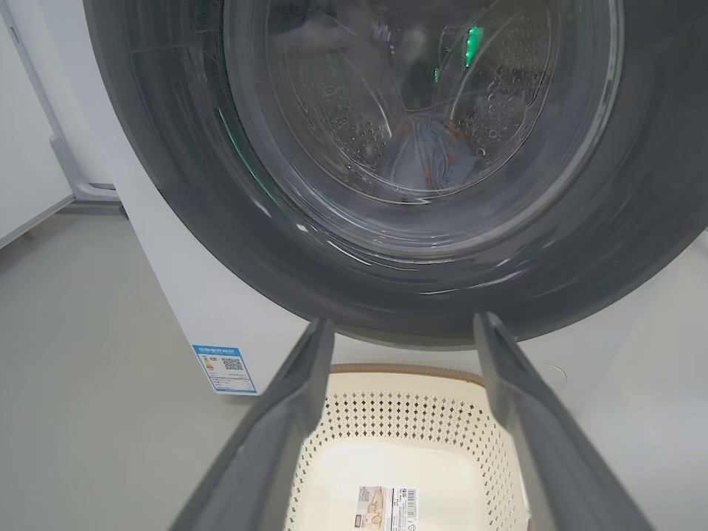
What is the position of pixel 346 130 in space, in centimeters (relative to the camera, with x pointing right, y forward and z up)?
(-0.6, 37.3, 13.6)

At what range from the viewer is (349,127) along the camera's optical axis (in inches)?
14.65

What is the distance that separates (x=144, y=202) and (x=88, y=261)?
0.670 metres

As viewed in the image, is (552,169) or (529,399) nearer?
(529,399)

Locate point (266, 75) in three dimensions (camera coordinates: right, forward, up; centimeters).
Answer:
(-7.6, 33.4, 16.8)

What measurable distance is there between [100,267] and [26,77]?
0.507 meters

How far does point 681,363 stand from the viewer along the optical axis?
1.966 ft

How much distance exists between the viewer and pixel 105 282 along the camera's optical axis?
85.4cm

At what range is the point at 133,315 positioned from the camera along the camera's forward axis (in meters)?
0.767

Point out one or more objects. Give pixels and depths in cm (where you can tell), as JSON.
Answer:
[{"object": "white washing machine", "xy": [219, 310], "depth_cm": 47.4}, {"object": "washing machine door", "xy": [676, 185]}, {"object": "basket", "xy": [403, 412], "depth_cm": 48.5}]

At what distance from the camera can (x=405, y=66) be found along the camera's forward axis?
335 mm

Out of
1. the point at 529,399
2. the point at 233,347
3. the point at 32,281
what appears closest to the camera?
the point at 529,399

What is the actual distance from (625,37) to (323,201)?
293 mm

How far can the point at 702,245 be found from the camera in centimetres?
92.2

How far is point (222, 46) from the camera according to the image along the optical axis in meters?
0.314

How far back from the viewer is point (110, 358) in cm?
67.2

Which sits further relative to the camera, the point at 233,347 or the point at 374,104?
the point at 233,347

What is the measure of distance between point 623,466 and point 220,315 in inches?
23.76
